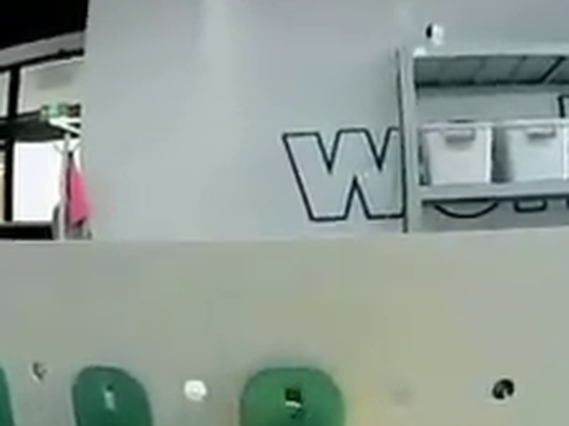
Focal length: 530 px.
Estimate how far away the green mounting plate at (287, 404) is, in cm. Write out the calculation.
Actual size ≈ 2.4 cm
Edges: (241, 404), (342, 404)
Size in pixels = 342 − 241 = 101 px
Distance from the camera = focal length × actual size ÷ size in pixels = 530 × 2.4 ÷ 101 = 12.6 cm
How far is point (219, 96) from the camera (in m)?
2.667
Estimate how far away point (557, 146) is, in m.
1.913
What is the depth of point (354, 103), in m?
2.590
